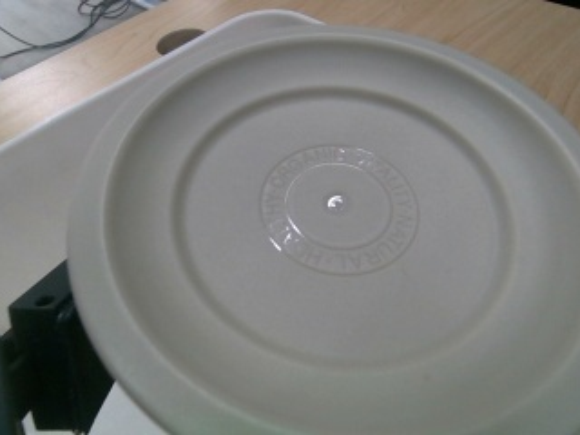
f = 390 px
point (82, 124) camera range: 15.9 centimetres
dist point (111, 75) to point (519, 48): 34.4 centimetres
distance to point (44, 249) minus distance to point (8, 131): -13.6 centimetres
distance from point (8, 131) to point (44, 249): 19.7 centimetres
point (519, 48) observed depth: 32.0 centimetres
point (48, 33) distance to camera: 162.6 centimetres
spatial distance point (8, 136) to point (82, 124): 20.0 centimetres
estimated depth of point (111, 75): 34.2 centimetres
